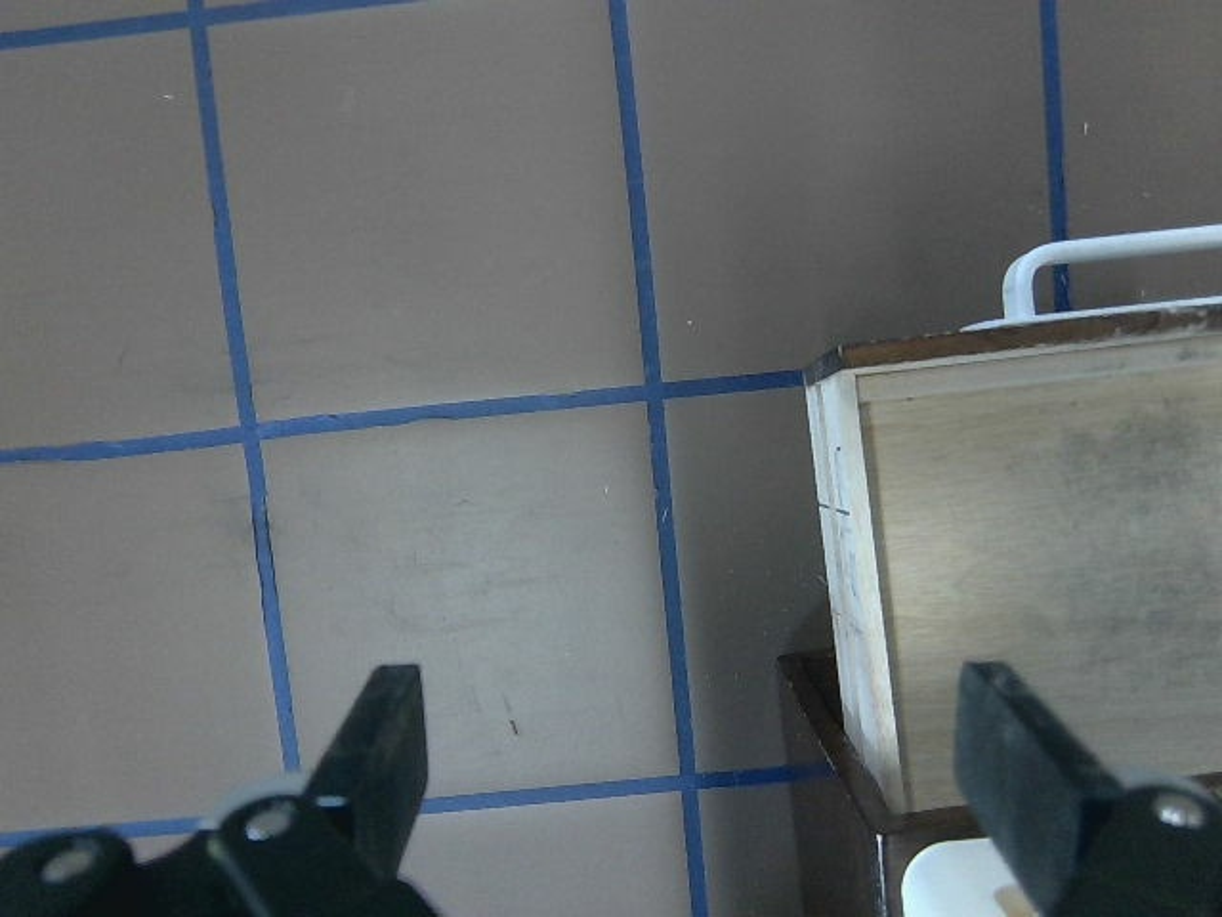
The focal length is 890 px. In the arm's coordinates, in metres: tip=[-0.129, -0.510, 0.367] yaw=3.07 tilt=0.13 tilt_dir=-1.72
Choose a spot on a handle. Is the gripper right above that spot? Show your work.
Handle: at (1054, 249)
Spot straight below the gripper: (654, 476)
Gap right in the image ≈ 0.162 m
Gap up in the image ≈ 0.105 m
Image right, in the arm's axes = (cos(yaw), sin(yaw)) = (cos(3.07), sin(3.07)) = (-0.997, 0.072)
Image up, in the arm's axes = (-sin(yaw), cos(yaw)) = (-0.072, -0.997)
Move = gap right × image right + gap up × image up = 0.162 × (-0.997, 0.072) + 0.105 × (-0.072, -0.997) = (-0.169, -0.093) m
Target = tip + move = (-0.129, -0.510) + (-0.169, -0.093) = (-0.298, -0.603) m
Distance to move = √((-0.169)² + (-0.093)²) = 0.193 m
Lined up (within 0.02 m)? 0.193 ≥ 0.02, so no
